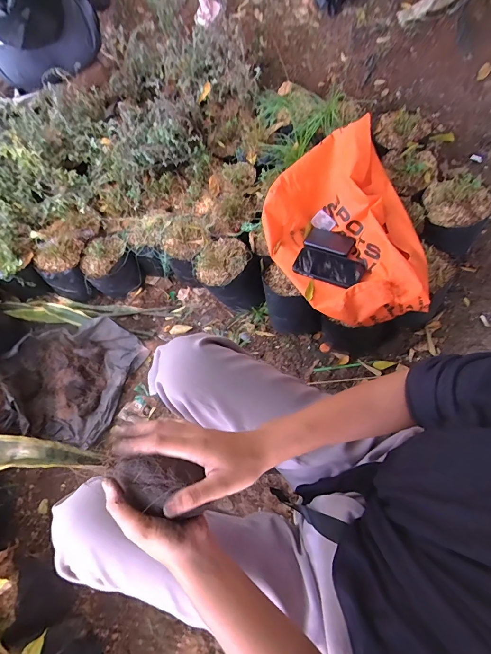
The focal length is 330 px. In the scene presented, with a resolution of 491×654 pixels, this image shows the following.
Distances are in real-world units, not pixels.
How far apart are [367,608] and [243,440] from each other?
0.167 m

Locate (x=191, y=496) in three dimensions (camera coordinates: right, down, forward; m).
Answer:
(-0.049, 0.154, 0.302)

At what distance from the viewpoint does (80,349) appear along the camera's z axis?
101.0cm

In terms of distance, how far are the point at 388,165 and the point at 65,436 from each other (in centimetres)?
111.7

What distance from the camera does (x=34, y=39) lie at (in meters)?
1.033

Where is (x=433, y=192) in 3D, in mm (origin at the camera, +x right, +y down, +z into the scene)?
(443, -316, 783)

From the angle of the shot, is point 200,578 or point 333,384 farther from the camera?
point 333,384

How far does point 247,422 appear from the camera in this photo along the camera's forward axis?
0.450m

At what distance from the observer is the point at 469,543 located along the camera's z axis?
207 mm

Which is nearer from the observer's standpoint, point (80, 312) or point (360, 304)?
point (360, 304)

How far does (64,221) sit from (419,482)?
1.111m

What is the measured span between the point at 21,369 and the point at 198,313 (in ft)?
1.835

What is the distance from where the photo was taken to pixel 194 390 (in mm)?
445

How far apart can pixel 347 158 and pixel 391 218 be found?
0.179 m

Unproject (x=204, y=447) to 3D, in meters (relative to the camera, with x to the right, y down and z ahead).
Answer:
(-0.040, 0.120, 0.331)

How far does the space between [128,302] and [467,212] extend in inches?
38.18

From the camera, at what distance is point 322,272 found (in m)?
0.793

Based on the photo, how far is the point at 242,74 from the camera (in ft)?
3.455

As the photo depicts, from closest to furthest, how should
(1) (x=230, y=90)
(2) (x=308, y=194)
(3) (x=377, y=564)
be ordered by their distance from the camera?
1. (3) (x=377, y=564)
2. (2) (x=308, y=194)
3. (1) (x=230, y=90)

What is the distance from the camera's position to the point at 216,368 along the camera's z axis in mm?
448

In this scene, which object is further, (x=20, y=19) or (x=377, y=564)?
(x=20, y=19)

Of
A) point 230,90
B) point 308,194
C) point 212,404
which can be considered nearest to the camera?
point 212,404

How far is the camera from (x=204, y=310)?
3.390ft
